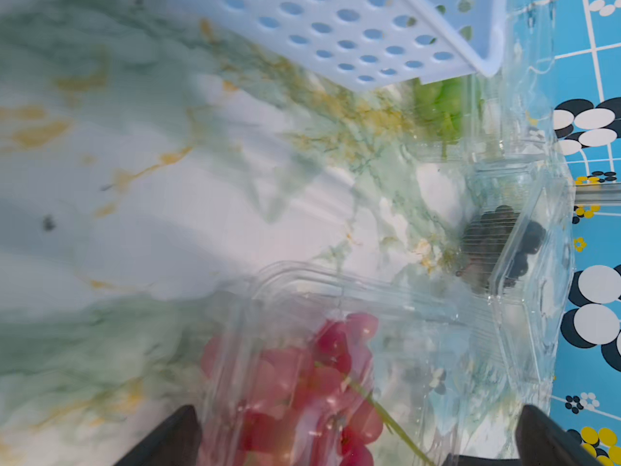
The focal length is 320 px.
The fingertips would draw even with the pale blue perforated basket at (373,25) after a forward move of 8.6 centimeters.
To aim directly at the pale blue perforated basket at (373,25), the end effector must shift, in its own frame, up.
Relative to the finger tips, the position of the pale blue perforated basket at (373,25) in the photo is higher.
